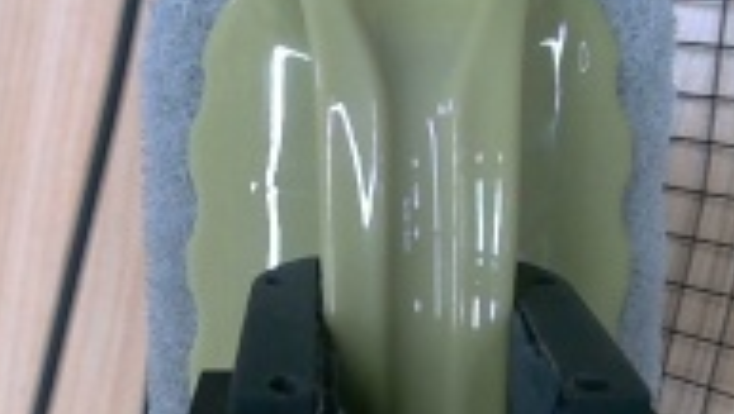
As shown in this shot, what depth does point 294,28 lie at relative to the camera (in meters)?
0.096

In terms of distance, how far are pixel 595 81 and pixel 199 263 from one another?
5.7 centimetres

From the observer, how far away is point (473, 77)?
8.9 centimetres

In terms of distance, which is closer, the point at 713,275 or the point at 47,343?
the point at 713,275

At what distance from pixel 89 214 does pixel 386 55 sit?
25.2 cm

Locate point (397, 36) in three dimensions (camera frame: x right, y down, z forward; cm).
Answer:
(0.3, -1.8, 9.0)

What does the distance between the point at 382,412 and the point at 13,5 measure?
305 millimetres

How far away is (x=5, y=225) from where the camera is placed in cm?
33.4

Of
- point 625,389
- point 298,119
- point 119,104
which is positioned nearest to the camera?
point 625,389

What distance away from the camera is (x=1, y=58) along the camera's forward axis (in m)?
0.337

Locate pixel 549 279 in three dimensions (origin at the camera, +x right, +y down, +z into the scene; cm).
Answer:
(2.1, 0.8, 9.6)

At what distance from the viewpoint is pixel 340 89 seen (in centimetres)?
8.9

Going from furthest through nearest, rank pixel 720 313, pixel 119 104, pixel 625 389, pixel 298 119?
pixel 119 104
pixel 720 313
pixel 298 119
pixel 625 389

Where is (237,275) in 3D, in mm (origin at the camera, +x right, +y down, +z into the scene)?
(-17, 9, 109)

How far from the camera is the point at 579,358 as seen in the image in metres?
0.080

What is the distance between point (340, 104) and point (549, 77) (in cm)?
2.9

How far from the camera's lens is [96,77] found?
0.317 meters

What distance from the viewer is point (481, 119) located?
0.088 m

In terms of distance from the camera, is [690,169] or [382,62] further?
[690,169]

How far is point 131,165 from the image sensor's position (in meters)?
0.309

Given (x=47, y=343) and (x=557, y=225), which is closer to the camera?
(x=557, y=225)
